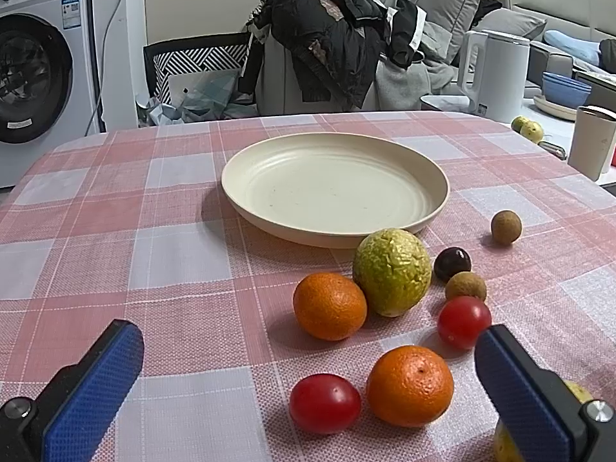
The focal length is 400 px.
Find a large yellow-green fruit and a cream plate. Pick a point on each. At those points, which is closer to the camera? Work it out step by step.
Large yellow-green fruit: pixel (391, 260), depth ≈ 22.0 cm
Cream plate: pixel (320, 190), depth ≈ 37.4 cm
Depths: 22.0 < 37.4
Closer to the camera: large yellow-green fruit
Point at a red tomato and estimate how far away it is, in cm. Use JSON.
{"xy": [324, 402], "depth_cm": 15.4}
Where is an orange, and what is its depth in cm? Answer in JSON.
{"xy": [409, 388], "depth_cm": 15.4}
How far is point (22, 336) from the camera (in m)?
0.196
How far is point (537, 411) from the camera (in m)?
0.069
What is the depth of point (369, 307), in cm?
24.2
